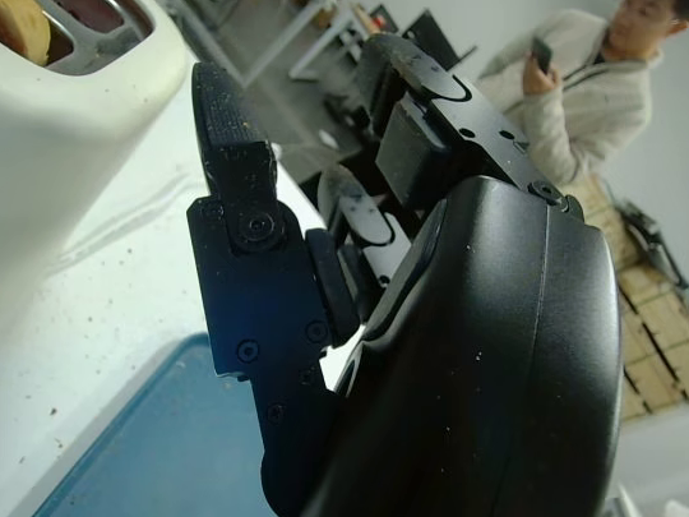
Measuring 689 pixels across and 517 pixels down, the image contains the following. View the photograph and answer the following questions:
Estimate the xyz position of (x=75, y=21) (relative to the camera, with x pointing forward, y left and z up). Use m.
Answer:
(0.133, 0.093, 0.082)

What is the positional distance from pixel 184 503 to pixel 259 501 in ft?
0.175

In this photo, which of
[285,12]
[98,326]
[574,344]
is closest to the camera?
[574,344]

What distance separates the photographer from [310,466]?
0.217 ft

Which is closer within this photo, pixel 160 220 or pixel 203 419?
pixel 203 419

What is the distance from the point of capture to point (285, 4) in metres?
3.227

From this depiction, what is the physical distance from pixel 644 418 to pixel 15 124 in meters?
3.467

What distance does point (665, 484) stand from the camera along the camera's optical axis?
8.536ft

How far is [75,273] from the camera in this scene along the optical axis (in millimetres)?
245

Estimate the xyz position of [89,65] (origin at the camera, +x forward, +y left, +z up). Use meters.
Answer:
(0.118, 0.078, 0.059)

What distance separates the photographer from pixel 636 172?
2511 millimetres

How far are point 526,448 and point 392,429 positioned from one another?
0.73 inches

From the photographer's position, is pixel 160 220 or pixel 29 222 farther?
pixel 160 220

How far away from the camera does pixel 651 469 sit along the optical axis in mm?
2618

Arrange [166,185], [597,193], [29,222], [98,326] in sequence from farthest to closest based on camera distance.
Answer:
1. [597,193]
2. [166,185]
3. [98,326]
4. [29,222]

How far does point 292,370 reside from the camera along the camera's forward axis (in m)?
0.070

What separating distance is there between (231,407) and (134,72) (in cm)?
22.6

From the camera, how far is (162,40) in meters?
0.154

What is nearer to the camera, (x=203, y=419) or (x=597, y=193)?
(x=203, y=419)

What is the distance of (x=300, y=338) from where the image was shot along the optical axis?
7.1 cm

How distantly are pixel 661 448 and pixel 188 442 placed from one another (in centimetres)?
348.4

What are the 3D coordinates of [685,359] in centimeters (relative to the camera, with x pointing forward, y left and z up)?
(238.8, -217.8, -64.3)

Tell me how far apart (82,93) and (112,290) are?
0.185 m
